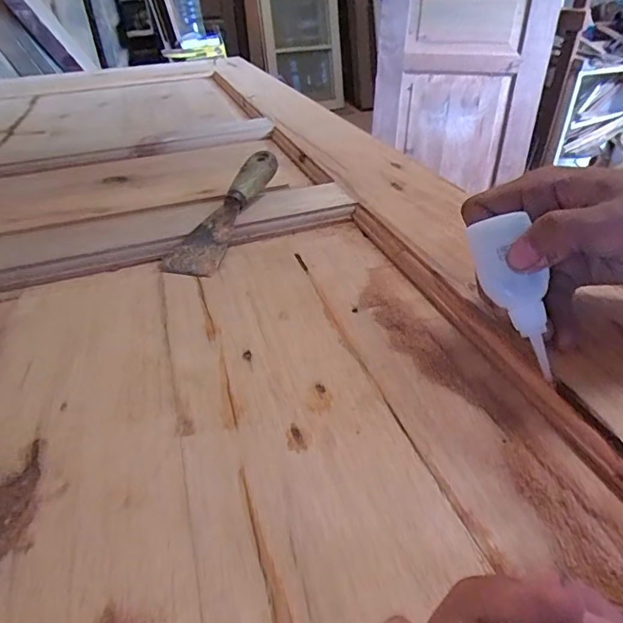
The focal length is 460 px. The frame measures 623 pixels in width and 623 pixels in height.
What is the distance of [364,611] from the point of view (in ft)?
0.543

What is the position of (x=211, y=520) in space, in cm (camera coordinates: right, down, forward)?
(-4.2, 8.8, 19.4)

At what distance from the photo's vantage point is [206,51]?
1483mm

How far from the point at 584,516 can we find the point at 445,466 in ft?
0.180

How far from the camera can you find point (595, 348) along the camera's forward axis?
24.5 cm

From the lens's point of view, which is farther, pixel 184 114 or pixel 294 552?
pixel 184 114

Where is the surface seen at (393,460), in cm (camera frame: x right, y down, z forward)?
(3.8, 6.8, 21.2)

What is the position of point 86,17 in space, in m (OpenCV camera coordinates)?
(-0.789, -1.034, 1.627)

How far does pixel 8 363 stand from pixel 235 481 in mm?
178

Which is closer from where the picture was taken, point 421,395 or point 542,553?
point 542,553

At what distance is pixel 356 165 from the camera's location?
512 millimetres

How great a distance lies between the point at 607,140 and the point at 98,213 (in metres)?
2.311

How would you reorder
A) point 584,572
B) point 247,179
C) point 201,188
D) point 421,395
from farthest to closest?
point 201,188, point 247,179, point 421,395, point 584,572

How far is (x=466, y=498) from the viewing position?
19.4 cm

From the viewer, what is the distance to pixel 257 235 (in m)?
0.404

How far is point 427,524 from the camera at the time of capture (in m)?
0.187

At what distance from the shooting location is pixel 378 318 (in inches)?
11.64

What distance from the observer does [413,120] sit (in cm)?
185.1

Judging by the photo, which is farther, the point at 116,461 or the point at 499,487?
the point at 116,461

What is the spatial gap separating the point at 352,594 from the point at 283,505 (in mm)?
44

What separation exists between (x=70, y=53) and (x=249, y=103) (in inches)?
39.45

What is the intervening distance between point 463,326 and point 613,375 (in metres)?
0.083

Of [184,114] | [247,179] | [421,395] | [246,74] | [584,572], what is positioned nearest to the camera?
[584,572]
